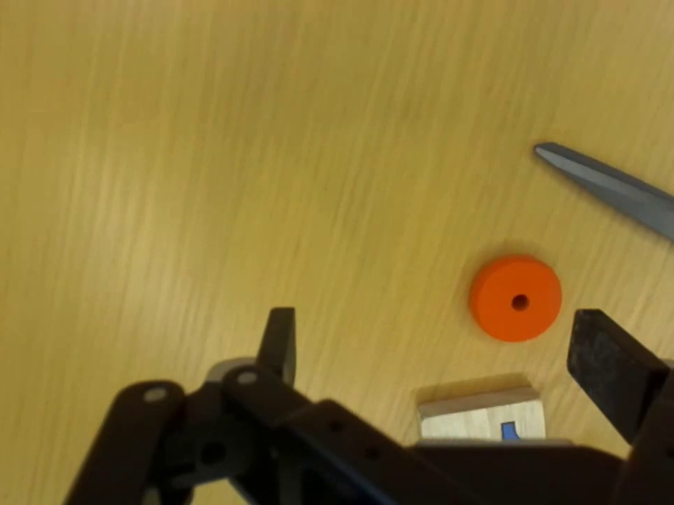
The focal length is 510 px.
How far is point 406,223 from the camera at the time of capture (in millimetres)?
211

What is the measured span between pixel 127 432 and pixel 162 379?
0.467ft

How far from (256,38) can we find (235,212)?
0.066 metres

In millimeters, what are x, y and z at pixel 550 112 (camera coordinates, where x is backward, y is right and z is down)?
(-198, 82, -54)

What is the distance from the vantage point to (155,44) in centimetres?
19.2

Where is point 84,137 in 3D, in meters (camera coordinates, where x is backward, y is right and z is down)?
(-0.201, -0.098, -0.045)

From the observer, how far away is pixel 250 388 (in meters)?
0.111

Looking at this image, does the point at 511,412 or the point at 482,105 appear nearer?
the point at 482,105

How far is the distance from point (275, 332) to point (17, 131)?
0.143 m

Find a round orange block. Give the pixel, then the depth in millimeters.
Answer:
(504, 302), 210 millimeters

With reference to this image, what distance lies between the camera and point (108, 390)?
0.761ft

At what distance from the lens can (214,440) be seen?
4.41 inches

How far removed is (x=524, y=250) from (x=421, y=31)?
9.6 centimetres

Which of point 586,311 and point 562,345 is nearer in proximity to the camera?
point 586,311

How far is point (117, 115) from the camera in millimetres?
199

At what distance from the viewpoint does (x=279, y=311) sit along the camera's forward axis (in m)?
0.150

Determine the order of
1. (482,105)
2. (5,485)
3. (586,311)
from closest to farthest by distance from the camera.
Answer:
(586,311) → (482,105) → (5,485)

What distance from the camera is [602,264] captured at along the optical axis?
0.216m
